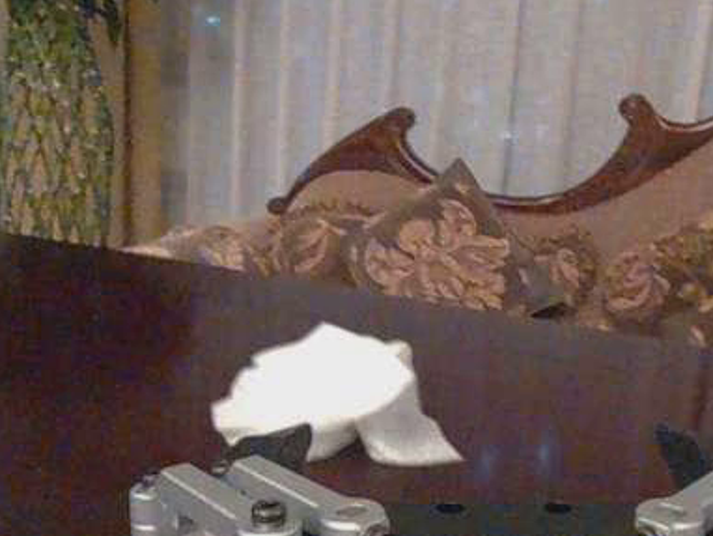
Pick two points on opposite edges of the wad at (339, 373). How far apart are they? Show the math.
Actual size ≈ 5.1 cm
Endpoints: (334, 452), (342, 329)
Size in pixels = √((342 − 334)² + (452 − 329)²) = 123 px
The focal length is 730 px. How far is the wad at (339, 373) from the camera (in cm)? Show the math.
Distance from the camera = focal length × actual size ÷ size in pixels = 730 × 5.1 ÷ 123 = 30.3 cm
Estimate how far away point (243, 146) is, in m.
2.65
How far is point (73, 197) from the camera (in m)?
2.16
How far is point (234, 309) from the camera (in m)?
0.47
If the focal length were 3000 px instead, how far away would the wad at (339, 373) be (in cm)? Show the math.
Distance from the camera = focal length × actual size ÷ size in pixels = 3000 × 5.1 ÷ 123 = 124.4 cm
